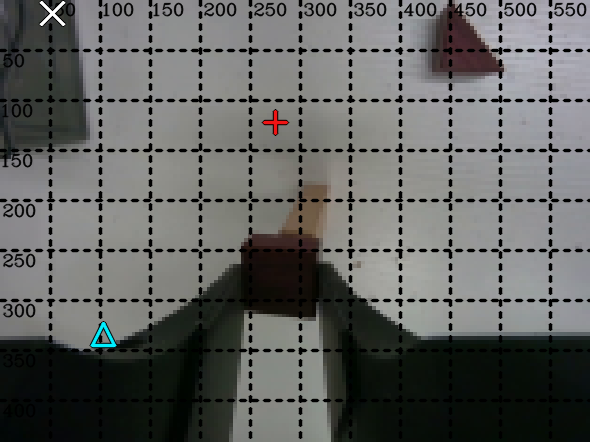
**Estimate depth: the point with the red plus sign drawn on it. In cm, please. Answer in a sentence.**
The camera depth at the point with the red plus sign drawn on it is 22.4 cm.

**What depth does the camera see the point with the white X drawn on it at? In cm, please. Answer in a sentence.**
Measured from the camera, the point with the white X drawn on it is 22.1 cm away.

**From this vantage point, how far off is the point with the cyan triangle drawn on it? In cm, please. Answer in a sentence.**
In camera coordinates, the point with the cyan triangle drawn on it has a depth of 31.0 cm.

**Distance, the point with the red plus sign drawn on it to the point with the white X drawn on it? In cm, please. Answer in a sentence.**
The direct distance between the point with the red plus sign drawn on it and the point with the white X drawn on it works out to 15.2 cm.

